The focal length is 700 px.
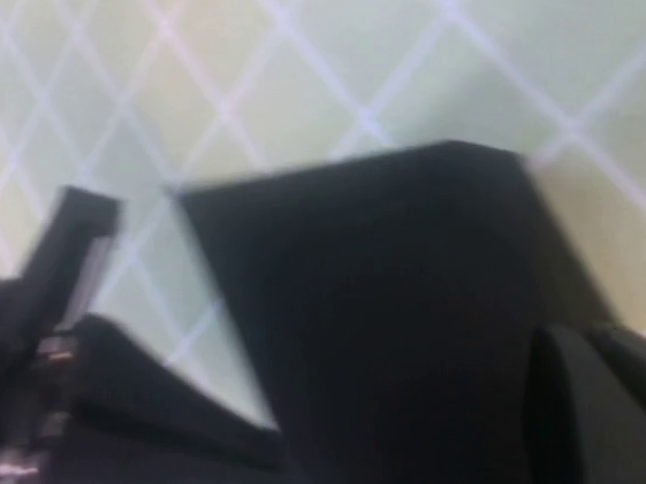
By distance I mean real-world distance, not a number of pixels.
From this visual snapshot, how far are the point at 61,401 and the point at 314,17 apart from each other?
158 mm

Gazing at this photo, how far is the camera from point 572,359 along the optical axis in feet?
0.33

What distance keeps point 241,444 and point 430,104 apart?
0.400 ft

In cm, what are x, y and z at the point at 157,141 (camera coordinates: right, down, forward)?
(-7.5, -4.6, 31.9)

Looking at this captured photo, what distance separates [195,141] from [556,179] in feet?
0.52

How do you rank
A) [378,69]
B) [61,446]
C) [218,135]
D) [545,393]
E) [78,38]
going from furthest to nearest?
[78,38], [218,135], [378,69], [61,446], [545,393]

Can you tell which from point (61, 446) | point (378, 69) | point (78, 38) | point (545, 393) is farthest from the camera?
point (78, 38)

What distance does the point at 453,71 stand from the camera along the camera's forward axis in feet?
0.73

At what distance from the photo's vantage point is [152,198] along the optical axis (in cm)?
32.2

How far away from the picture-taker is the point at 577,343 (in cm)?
10.6

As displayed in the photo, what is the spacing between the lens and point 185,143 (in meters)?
0.31

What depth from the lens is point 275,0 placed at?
0.888 feet

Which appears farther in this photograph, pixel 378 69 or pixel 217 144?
pixel 217 144

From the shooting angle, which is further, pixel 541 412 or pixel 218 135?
pixel 218 135

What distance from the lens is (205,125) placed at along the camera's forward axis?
297mm

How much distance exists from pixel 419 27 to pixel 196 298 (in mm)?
146

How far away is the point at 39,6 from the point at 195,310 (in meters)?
0.20

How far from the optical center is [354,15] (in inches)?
9.72

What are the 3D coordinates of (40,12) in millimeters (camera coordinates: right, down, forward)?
(-152, -124, 380)

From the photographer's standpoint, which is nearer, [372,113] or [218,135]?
[372,113]

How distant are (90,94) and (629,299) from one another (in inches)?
10.67

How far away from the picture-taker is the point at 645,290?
18.8 cm

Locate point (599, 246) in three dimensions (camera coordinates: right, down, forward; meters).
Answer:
(0.076, 0.001, 0.195)
